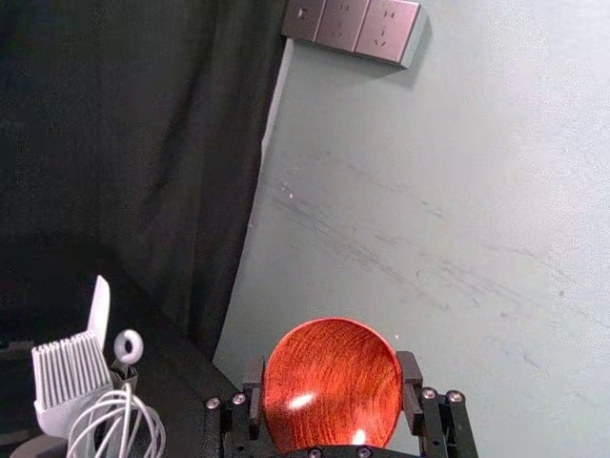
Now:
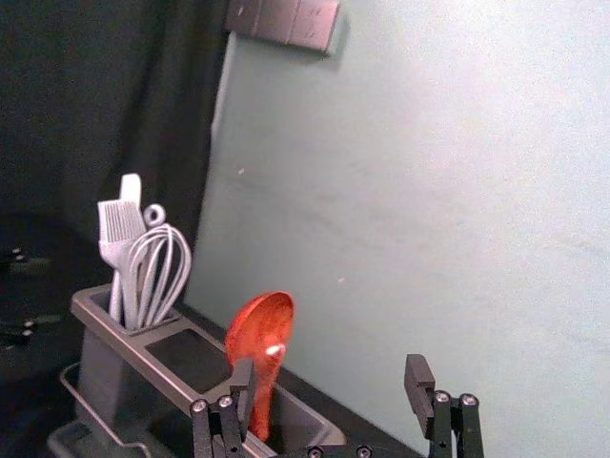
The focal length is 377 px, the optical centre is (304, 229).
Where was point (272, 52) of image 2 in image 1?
[333, 62]
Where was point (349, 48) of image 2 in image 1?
[428, 59]
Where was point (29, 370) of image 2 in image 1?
out of view
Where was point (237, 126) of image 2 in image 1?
[289, 144]
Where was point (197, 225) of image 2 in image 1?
[241, 250]
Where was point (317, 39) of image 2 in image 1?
[390, 47]
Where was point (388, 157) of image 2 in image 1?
[468, 199]
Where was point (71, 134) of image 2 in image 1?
[109, 152]
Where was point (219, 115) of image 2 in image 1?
[270, 131]
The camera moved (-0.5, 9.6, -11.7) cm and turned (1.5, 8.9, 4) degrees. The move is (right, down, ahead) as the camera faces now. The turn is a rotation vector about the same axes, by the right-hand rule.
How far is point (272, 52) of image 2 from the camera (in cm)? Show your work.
Match in image 1: (333, 62)
Lens distortion: small
Corrected for the turn = (333, 62) rotated by (-1.5, -8.9, -4) degrees = (263, 74)
Disparity in y = 74 - 52 = 22 px
Pixels from centre = 74 - 229 = -155 px
Depth = (focal length × move down - pixels from centre × move ahead) / disparity = (377 × 9.6 - (-155) × (-11.7)) / 22 = (3619.2 - 1813.5) / 22 = 1805.7 / 22 = 82.1 cm
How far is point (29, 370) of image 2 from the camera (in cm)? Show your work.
Match in image 1: out of view, so can't triangulate
Depth by eye ≈ 41.4 cm
